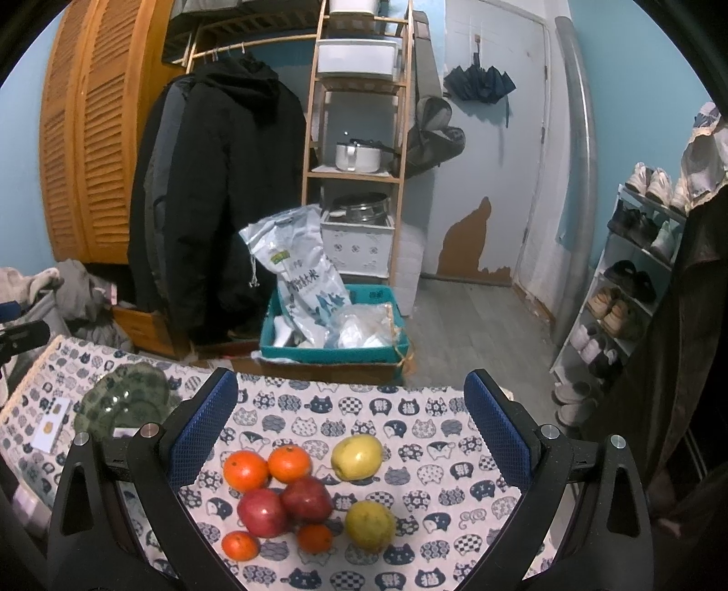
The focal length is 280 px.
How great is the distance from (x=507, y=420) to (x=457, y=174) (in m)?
1.669

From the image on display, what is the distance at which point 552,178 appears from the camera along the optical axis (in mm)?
1298

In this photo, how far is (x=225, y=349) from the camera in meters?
0.929

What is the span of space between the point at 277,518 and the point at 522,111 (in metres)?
2.018

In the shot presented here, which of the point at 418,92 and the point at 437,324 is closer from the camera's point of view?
the point at 418,92

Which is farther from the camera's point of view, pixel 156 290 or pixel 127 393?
pixel 156 290

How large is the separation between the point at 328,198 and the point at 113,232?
2.739 feet

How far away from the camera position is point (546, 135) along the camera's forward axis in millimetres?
1238

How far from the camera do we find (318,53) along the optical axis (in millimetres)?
579

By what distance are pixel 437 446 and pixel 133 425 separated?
556 millimetres

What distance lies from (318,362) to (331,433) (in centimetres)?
22.9

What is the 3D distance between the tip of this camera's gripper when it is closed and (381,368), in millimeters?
569

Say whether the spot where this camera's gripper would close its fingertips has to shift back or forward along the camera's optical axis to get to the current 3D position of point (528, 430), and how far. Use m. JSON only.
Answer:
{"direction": "back", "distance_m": 0.063}

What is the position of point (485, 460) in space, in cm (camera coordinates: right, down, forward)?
(21.8, 27.2, 36.4)

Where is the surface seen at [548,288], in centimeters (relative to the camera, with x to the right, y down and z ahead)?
(123.5, -3.6, 145.0)

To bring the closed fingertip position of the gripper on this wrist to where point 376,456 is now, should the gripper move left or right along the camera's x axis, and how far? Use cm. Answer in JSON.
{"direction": "right", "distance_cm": 3.3}

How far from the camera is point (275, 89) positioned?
2.242 ft

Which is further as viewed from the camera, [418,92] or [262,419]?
[418,92]

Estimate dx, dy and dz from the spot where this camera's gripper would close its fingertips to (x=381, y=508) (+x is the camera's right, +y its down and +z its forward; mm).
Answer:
(36, 235, 149)

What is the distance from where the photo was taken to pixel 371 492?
0.343 meters

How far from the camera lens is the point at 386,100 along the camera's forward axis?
898 mm

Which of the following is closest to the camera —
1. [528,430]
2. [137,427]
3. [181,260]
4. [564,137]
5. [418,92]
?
[528,430]

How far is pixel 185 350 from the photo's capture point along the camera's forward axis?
3.266 ft

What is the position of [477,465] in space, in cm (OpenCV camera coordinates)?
(20.4, 27.8, 36.0)

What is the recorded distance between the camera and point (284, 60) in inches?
31.77

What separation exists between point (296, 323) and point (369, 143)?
584 millimetres

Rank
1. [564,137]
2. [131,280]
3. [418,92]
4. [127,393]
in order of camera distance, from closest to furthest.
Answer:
[127,393], [418,92], [131,280], [564,137]
